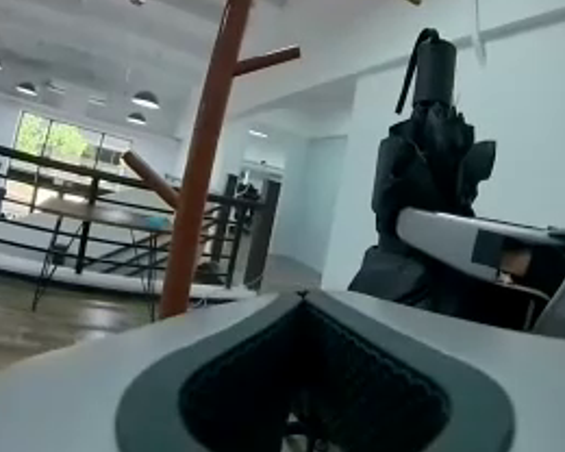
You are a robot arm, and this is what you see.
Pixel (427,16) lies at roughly 1.56 m from the camera.
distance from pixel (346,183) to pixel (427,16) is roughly 1.18 m
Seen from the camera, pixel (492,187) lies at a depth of 1.29 m.
